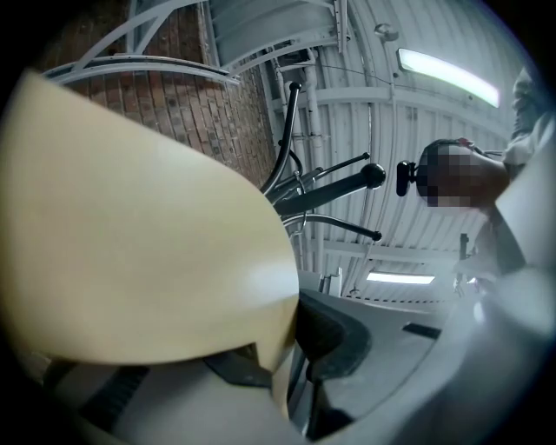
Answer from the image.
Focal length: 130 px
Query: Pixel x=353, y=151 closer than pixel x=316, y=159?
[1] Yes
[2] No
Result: 2
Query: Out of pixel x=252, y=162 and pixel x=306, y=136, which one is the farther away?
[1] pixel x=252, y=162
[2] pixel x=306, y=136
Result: 2
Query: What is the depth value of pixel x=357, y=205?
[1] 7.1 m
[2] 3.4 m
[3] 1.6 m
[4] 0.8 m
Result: 3
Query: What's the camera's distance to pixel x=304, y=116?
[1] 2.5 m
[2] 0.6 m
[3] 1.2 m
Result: 3
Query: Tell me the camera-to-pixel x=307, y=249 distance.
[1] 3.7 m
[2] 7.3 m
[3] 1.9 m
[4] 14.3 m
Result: 3
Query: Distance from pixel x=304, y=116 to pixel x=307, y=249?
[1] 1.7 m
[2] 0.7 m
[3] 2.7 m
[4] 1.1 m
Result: 1
